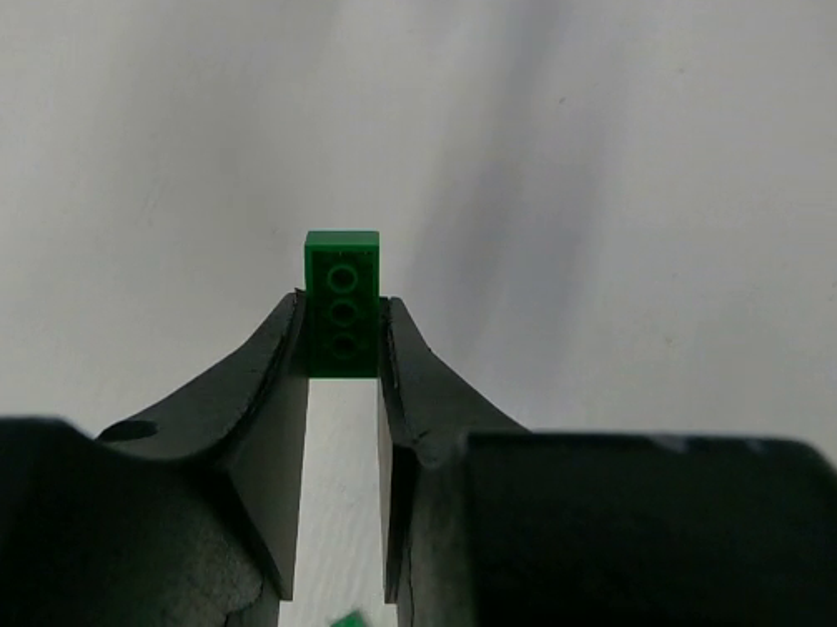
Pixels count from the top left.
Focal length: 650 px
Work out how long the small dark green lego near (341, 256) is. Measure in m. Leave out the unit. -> 0.03
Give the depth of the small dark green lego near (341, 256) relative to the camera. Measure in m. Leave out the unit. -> 0.14
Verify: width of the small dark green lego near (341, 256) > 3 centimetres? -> no
